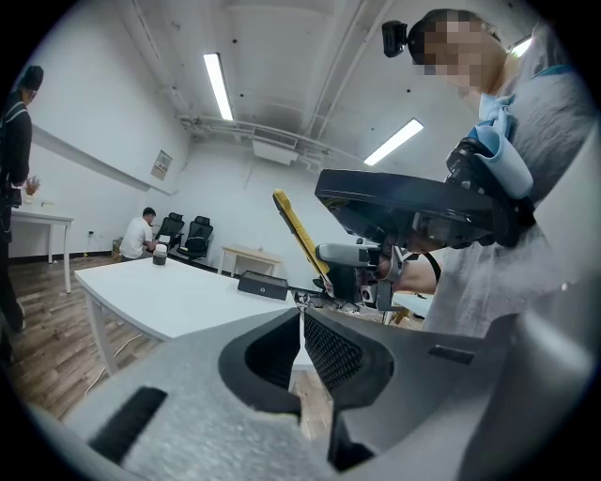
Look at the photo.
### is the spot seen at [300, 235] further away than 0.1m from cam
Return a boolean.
True

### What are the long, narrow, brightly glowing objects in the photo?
They are ceiling lights.

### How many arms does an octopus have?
An octopus has eight arms.

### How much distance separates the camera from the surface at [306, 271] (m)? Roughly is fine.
3.4m

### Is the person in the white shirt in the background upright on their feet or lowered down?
Lowered down.

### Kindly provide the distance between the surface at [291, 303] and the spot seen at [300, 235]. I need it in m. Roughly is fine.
0.6m

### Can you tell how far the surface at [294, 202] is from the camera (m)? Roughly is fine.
3.3m

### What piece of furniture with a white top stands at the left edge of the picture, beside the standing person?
A table.

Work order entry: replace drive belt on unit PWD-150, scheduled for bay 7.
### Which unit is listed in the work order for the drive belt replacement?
The work order lists unit PWD-150.

